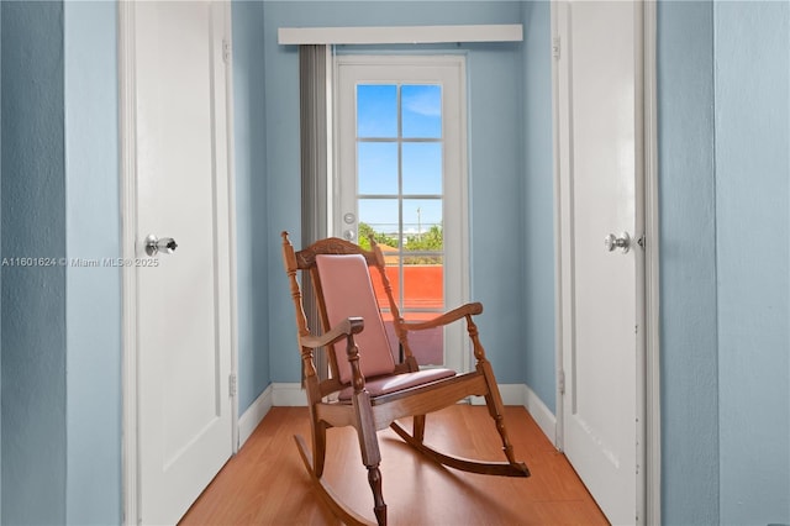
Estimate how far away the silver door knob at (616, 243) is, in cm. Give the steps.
Endpoints: (604, 241), (631, 241)
True size: about 7.9 cm
Size in pixels = 631 - 604 = 27 px
Focal length: about 530 px
Depth = focal length * true size / size in pixels = 530 * 7.9 / 27 = 155.1 cm
